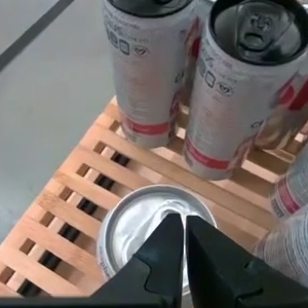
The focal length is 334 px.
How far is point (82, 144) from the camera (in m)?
0.315
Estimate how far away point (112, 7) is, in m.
0.179
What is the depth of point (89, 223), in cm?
28.2
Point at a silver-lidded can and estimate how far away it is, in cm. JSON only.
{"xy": [134, 229], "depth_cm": 15.6}
